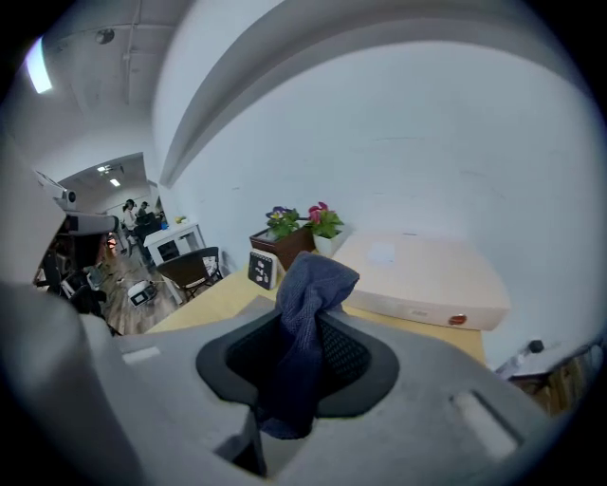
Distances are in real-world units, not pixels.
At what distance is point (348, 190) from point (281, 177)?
26.0cm

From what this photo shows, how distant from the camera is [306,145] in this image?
405 millimetres

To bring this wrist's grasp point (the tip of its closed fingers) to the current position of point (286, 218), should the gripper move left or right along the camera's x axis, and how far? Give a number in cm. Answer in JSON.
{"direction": "left", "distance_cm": 3.0}

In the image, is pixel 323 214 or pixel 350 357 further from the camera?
pixel 323 214

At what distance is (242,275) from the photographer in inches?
15.98

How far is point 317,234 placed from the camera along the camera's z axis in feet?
1.334

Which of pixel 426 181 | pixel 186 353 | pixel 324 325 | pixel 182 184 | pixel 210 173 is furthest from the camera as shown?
pixel 182 184

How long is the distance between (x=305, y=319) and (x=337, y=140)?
0.431 meters

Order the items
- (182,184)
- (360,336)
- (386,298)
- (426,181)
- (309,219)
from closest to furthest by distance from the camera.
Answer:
(360,336), (386,298), (426,181), (309,219), (182,184)

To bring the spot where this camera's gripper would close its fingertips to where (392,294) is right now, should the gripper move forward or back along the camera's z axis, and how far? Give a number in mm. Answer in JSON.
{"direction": "forward", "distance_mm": 76}

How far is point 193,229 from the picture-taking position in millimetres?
1339

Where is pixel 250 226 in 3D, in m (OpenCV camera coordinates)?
(-0.269, -0.070, 0.749)

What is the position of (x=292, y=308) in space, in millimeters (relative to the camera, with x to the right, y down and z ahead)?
(-6, 52, 100)

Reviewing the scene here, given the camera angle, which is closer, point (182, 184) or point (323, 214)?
point (323, 214)

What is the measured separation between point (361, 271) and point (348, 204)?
0.235m

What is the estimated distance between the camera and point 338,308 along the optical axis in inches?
4.17

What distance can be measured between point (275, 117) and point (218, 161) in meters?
0.492

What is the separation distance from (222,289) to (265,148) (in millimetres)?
523

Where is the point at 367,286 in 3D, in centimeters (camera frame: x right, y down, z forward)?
(10.7, 7.5, 21.0)

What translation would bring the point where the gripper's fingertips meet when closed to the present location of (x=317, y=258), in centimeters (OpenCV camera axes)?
(2.1, -3.6, 1.6)

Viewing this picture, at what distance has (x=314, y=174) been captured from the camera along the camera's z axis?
43.3 centimetres

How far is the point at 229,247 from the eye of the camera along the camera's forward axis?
102.7 centimetres

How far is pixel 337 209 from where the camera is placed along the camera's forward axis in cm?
43.7

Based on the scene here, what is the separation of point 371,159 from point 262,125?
429mm

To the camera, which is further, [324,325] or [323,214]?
[323,214]

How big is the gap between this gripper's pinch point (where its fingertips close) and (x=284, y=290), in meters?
0.014

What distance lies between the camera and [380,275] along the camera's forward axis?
0.222 m
